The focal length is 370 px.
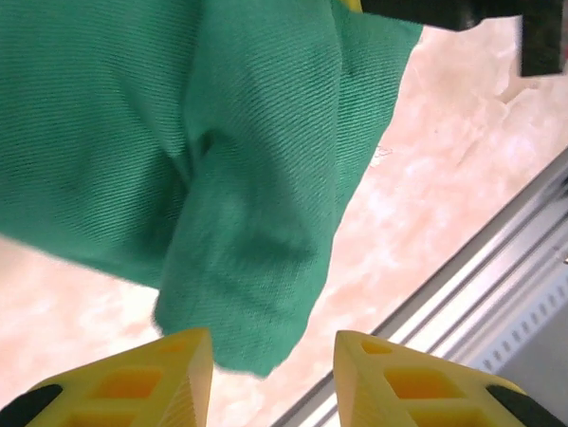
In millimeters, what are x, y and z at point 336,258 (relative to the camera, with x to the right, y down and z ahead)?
(30, 26, 215)

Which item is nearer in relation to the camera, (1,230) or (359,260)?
(1,230)

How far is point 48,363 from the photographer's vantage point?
0.552ft

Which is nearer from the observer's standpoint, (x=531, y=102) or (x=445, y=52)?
(x=445, y=52)

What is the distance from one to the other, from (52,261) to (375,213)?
16.4cm

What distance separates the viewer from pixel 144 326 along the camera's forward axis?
18.2 centimetres

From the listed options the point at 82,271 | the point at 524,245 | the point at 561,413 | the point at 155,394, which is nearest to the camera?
the point at 155,394

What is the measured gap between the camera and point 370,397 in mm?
65

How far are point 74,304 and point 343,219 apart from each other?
0.140m

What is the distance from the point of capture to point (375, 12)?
0.382 feet

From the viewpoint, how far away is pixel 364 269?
0.744 feet

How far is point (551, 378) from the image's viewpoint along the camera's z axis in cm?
36.4

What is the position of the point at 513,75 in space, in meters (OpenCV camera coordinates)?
(0.135, -0.081, 0.222)

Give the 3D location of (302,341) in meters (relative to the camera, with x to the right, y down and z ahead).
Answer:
(0.011, 0.077, 0.227)

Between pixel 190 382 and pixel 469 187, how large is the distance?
22.2cm

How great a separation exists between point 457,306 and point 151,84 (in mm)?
253

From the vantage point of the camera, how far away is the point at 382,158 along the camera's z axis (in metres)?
0.205

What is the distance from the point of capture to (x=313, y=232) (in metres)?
0.118

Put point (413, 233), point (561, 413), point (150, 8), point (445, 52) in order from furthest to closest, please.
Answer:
point (561, 413) > point (413, 233) > point (445, 52) > point (150, 8)

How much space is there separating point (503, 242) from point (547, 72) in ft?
0.724

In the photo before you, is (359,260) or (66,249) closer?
(66,249)

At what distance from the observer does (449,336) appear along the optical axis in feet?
0.924

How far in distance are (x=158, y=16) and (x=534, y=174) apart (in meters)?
0.258
